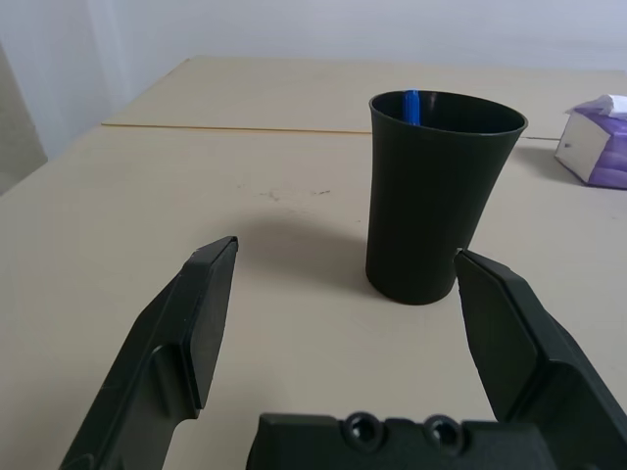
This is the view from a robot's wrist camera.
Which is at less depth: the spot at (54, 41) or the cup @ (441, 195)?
The cup @ (441, 195)
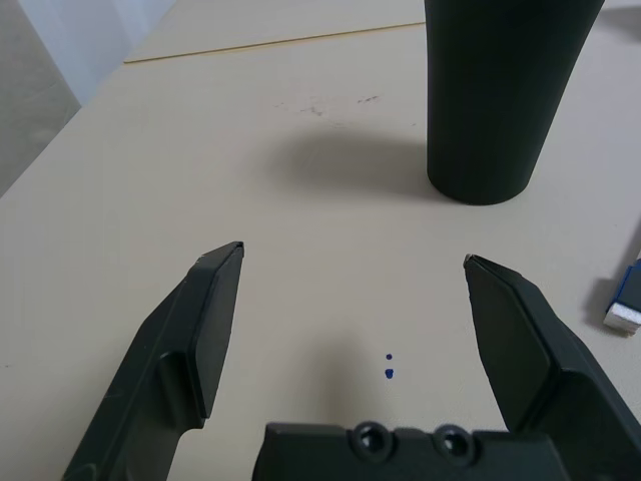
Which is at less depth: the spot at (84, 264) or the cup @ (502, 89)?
The cup @ (502, 89)
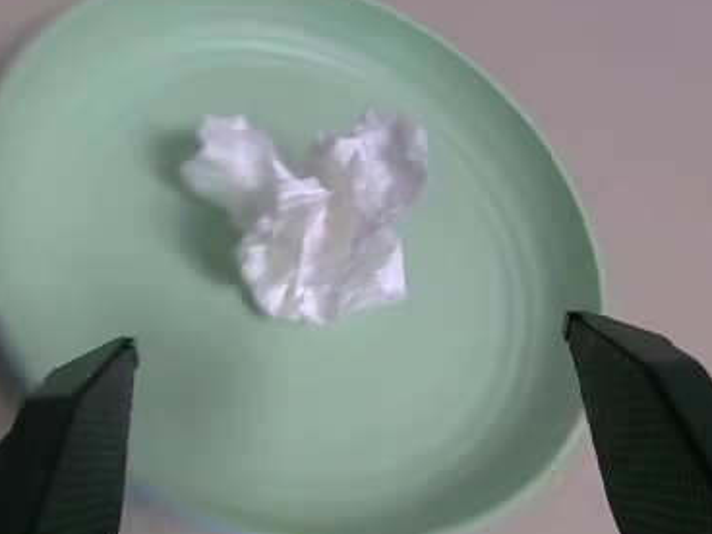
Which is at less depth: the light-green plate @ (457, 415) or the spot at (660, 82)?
The light-green plate @ (457, 415)
